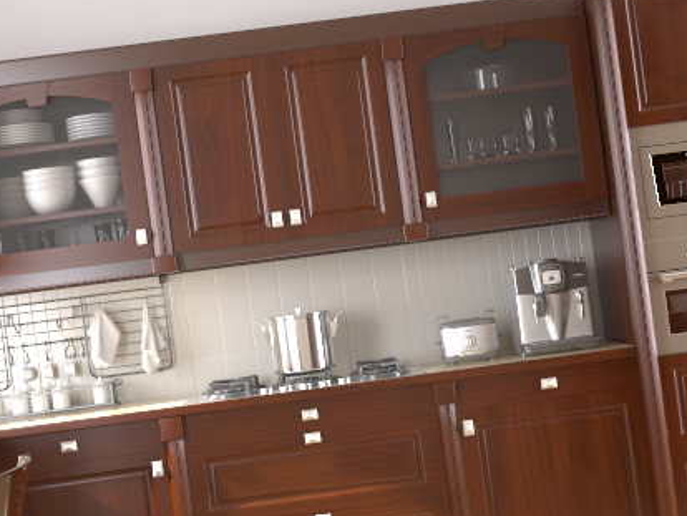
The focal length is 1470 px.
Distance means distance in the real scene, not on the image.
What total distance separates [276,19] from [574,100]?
1183 mm

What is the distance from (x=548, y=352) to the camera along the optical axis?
16.3 ft

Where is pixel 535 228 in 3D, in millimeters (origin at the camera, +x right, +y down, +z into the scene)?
(710, -110, 5422)

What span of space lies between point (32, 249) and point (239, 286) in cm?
82

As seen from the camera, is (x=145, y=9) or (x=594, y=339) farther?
(x=145, y=9)

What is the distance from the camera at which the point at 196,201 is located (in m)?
4.95

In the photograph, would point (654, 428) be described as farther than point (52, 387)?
No

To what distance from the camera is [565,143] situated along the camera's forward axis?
16.3 feet

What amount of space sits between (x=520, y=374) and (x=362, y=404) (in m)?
0.53

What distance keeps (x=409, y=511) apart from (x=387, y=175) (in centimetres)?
113

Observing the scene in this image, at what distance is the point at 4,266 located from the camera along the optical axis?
4.93 m

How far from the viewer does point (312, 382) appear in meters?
4.99

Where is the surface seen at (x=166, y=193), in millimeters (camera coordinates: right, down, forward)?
(-596, -218, 4964)

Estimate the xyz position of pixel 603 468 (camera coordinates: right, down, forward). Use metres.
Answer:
(0.86, 0.70, 4.82)

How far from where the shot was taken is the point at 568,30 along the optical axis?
497 cm

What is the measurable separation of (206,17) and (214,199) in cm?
84

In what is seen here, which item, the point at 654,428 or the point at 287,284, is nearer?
the point at 654,428

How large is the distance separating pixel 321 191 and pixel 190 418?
2.88 feet

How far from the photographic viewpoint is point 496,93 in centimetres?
497

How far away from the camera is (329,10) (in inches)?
214

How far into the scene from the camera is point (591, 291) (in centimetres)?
542
